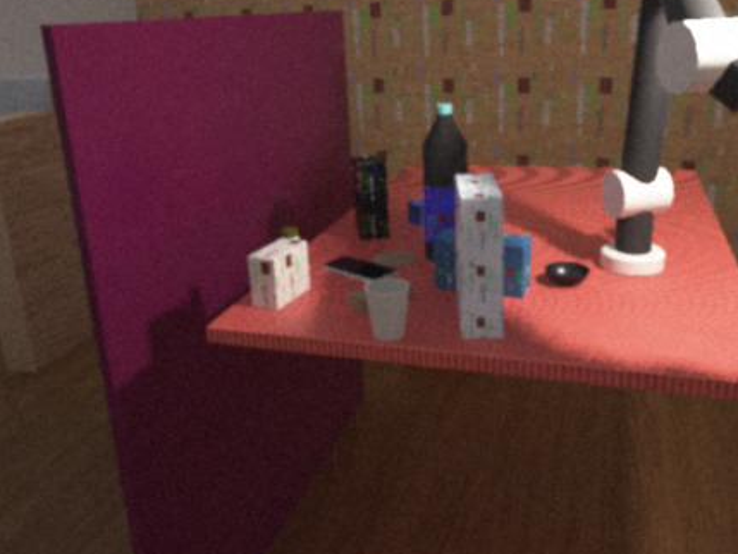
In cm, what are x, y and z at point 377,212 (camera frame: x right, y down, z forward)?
(1.9, -14.3, 156.9)

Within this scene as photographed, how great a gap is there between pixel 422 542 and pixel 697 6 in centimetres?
155.6

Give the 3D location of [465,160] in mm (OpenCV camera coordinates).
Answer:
(187, -226, 1366)

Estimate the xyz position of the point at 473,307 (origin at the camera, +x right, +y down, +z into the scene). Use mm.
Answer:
(160, 45, 1089)

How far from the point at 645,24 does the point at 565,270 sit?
0.454 metres

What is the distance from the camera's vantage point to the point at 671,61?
85.1cm

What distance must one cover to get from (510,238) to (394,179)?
0.906 meters

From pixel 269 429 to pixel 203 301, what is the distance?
51.8 cm

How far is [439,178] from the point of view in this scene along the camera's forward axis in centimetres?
136.0

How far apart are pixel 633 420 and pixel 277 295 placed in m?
1.682

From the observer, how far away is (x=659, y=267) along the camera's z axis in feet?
4.297

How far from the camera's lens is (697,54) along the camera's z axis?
802 millimetres

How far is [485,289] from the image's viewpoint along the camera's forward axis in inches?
42.42

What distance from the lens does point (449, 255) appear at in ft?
4.166

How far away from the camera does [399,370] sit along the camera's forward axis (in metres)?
2.872

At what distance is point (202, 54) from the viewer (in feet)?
4.849

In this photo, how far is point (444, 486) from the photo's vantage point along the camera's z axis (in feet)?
7.213

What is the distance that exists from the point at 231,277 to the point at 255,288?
44.0 centimetres
